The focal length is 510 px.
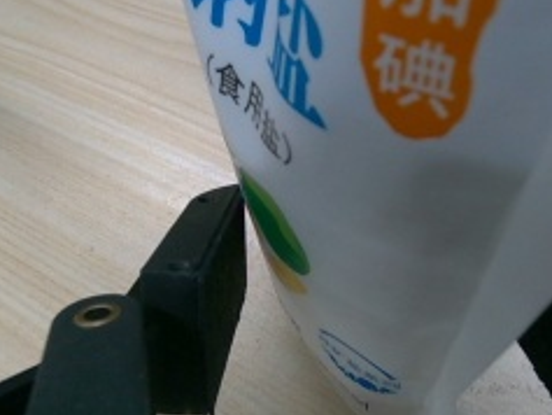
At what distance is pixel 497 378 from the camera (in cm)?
12.9

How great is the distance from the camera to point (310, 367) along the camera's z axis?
5.37 inches

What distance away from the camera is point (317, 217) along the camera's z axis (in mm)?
59

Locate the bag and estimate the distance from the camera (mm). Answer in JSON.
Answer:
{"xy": [413, 87], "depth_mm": 42}

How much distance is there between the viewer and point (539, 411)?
12.3 centimetres

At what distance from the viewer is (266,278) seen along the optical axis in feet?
0.502

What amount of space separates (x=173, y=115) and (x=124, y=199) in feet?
0.135

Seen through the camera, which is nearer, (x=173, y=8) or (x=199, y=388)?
(x=199, y=388)

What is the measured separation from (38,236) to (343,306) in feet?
0.437

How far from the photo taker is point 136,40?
0.227 metres

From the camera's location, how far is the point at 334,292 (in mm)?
67

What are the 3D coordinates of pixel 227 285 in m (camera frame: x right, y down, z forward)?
(-0.008, 0.013, 0.085)

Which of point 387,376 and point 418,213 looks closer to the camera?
point 418,213

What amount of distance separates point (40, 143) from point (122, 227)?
0.054 metres

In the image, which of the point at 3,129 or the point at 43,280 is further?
the point at 3,129

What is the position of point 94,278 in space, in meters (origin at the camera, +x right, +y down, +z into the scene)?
(-0.054, 0.021, 0.159)

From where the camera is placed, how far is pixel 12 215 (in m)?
0.176

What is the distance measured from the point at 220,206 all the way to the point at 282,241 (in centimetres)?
2.6
